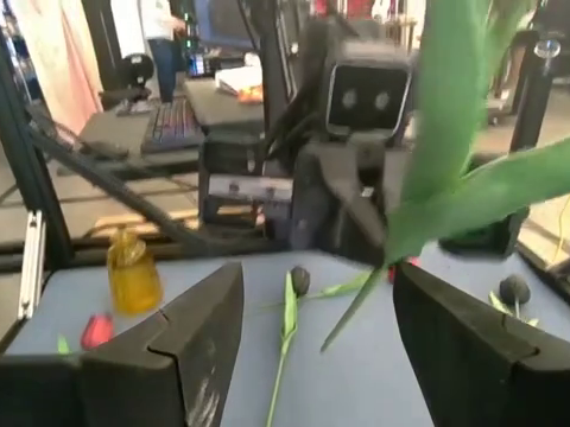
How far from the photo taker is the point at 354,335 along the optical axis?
47.0 cm

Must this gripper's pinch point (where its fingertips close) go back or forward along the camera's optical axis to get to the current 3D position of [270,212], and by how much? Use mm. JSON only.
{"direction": "forward", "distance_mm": 127}

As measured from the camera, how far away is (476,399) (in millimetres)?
67

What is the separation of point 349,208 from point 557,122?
500.0 centimetres

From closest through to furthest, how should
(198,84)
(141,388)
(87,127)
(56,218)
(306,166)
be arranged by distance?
(141,388) → (306,166) → (56,218) → (87,127) → (198,84)

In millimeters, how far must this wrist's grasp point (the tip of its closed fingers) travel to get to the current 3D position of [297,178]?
102

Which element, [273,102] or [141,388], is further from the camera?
[273,102]

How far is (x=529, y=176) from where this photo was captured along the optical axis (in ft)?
0.303

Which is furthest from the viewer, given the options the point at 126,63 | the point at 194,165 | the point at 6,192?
the point at 126,63

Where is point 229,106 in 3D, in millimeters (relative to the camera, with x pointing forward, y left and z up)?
(1020, 147, 286)

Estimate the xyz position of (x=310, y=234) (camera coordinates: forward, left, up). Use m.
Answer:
(0.207, -0.014, -0.011)

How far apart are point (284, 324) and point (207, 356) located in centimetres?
43.2

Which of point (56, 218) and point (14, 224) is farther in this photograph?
point (14, 224)

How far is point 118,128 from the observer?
1.096 metres

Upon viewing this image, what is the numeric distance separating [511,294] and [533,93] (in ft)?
7.120

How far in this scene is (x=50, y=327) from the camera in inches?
19.48

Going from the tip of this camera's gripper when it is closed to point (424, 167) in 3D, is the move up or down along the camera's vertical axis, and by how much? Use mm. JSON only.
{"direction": "up", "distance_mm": 32}

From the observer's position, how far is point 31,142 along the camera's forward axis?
1.704 feet

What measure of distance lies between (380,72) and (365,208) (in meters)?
0.090

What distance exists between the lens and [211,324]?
0.074m

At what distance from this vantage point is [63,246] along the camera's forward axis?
0.599 m

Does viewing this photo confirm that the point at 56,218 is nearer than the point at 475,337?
No

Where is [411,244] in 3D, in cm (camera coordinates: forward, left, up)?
(12.9, -4.3, -1.1)

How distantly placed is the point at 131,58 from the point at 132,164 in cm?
325.5

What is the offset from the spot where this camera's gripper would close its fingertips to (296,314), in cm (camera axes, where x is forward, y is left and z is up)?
(39.5, -0.5, -11.5)

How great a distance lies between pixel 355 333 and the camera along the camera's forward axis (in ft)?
1.549

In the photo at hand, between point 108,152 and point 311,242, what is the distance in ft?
2.597
